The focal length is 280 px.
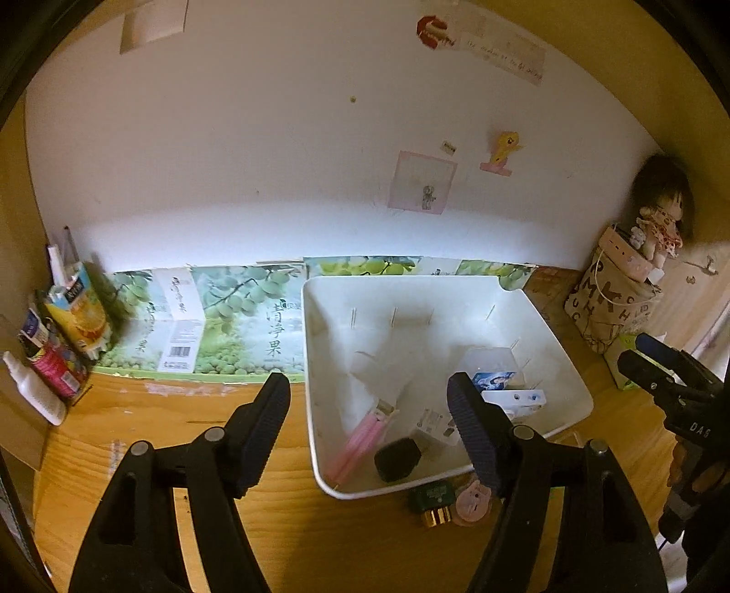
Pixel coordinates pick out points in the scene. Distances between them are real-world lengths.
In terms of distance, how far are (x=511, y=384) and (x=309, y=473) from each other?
29.0 centimetres

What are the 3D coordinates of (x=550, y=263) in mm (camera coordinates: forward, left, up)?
(415, -324, 72)

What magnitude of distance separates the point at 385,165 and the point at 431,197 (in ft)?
0.227

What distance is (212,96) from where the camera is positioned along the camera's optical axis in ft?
0.596

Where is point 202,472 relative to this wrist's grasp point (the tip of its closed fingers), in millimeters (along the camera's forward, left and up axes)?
(-75, 44, -10)

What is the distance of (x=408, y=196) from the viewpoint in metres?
0.301

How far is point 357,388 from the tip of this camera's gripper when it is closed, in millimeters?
202

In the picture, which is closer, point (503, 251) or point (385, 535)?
point (385, 535)

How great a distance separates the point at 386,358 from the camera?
360 mm

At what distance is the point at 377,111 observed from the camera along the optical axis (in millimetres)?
228

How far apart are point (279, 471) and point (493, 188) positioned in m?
0.407

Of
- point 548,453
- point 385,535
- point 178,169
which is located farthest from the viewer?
point 178,169

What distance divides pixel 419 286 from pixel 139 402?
40.0 cm

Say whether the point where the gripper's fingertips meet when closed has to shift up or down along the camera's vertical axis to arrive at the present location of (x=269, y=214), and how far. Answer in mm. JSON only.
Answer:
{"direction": "up", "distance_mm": 134}

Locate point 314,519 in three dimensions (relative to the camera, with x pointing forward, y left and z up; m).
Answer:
(0.207, 0.050, -0.204)

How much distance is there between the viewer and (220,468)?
0.062 m

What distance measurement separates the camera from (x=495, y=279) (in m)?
0.390

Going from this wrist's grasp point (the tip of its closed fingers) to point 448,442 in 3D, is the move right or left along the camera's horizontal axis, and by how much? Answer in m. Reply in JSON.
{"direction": "right", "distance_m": 0.076}

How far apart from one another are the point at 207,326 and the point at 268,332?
9.5cm

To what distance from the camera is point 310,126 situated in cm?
22.9

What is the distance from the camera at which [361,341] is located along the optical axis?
1.229 ft

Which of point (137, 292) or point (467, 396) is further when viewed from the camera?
point (137, 292)

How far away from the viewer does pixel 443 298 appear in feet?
1.278

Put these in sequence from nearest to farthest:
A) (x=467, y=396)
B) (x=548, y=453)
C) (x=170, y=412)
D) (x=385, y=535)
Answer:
(x=548, y=453) → (x=467, y=396) → (x=385, y=535) → (x=170, y=412)

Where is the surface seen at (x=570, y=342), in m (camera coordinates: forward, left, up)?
(0.429, -0.390, -0.072)

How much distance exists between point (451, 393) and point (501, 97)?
315 mm

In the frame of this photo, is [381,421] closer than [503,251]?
Yes
